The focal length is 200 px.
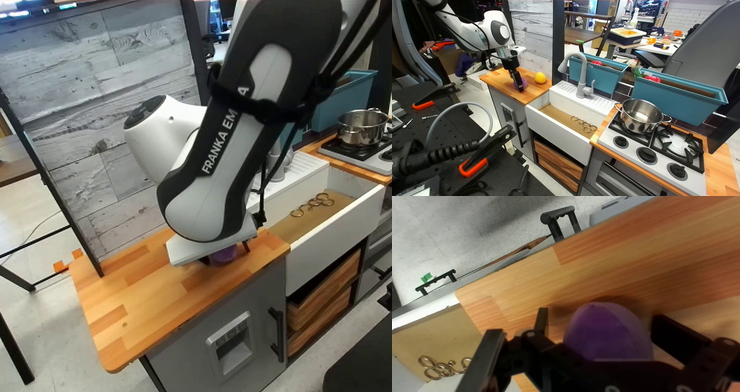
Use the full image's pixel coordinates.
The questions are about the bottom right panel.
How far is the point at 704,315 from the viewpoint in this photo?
0.461 ft

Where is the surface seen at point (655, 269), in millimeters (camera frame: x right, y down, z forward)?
(61, -17, 135)

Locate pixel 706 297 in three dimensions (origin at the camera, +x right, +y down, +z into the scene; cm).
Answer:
(9.5, 0.2, 13.5)

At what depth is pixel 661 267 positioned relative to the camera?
13.4 centimetres

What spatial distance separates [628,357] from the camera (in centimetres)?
11.5

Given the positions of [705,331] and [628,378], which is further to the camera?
[705,331]

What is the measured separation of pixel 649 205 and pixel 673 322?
78 mm

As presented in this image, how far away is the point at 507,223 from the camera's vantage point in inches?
29.60

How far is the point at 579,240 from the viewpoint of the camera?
0.14 metres

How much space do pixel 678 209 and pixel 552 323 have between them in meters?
0.12

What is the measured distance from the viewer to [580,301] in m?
0.16

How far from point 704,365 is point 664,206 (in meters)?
0.09

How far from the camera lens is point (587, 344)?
4.80 inches

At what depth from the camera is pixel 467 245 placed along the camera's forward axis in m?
0.83

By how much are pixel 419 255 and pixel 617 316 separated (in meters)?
1.07

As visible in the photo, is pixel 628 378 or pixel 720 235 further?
pixel 720 235

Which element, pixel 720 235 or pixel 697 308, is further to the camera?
pixel 697 308
